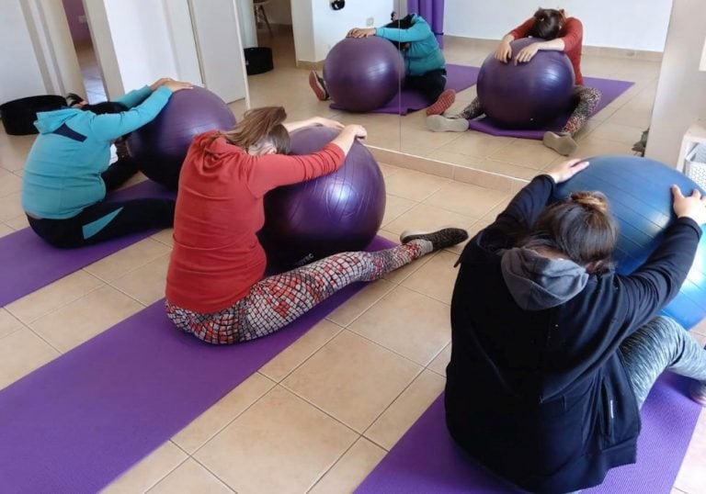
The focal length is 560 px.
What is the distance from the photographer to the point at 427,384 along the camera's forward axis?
6.41 feet

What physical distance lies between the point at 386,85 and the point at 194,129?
5.43 feet

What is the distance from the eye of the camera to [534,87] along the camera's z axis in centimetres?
344

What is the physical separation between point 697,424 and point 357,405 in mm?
1065

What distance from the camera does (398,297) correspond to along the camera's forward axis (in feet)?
7.88

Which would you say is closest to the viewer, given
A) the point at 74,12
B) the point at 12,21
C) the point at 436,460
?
the point at 436,460

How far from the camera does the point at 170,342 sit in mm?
2209

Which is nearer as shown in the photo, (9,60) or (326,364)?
(326,364)

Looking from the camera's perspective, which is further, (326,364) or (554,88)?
(554,88)

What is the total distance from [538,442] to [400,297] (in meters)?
1.11

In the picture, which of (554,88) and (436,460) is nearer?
(436,460)

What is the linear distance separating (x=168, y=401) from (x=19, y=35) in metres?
4.53

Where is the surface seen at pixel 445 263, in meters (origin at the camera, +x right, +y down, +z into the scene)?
(0.43, 0.08, 2.62)

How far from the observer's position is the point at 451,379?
1538mm

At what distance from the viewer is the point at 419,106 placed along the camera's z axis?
14.1 ft

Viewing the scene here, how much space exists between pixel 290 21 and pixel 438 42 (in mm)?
1244

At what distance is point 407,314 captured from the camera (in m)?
2.29

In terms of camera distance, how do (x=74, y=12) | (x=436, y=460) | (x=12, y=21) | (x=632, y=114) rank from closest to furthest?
(x=436, y=460) < (x=632, y=114) < (x=12, y=21) < (x=74, y=12)

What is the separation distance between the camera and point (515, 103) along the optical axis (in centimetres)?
356

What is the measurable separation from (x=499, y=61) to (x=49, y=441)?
10.1 ft

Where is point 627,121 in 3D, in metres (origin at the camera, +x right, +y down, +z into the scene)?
(1.63, -0.75, 3.33)

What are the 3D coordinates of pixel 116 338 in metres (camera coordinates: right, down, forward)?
(-0.95, 0.37, 2.25)

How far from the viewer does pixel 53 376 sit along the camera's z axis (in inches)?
81.2
